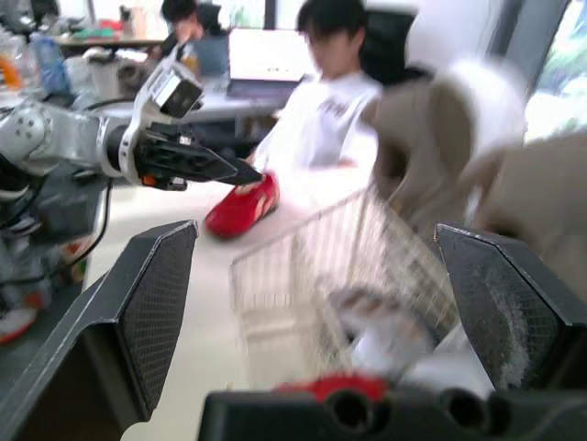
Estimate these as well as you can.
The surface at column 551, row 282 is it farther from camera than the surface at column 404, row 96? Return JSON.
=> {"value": false}
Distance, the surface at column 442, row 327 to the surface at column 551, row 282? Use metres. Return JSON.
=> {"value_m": 0.203}
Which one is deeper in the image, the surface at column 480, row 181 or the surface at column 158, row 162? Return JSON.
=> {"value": "surface at column 158, row 162"}
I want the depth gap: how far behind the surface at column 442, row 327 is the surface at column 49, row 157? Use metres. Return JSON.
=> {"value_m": 0.102}
